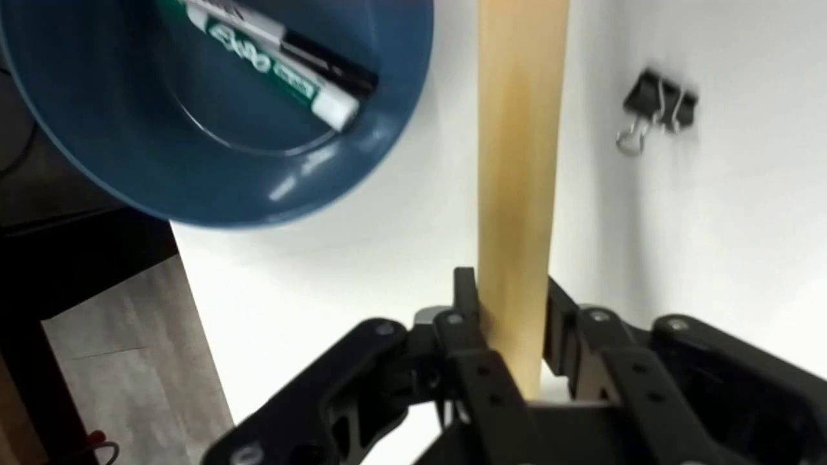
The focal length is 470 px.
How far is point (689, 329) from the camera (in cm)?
11.8
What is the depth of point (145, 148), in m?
0.218
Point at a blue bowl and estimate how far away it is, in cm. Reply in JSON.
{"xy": [202, 146], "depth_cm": 23.9}
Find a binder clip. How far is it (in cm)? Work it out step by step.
Position in the image: (659, 102)
Opposite edges: (623, 103), (678, 133)
Size in pixels = √((678 − 623)² + (133 − 103)²) = 63 px
Real size ≈ 3.1 cm
Depth = focal length × real size ÷ size in pixels = 470 × 3.1 ÷ 63 = 23.1 cm
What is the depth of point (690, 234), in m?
0.247
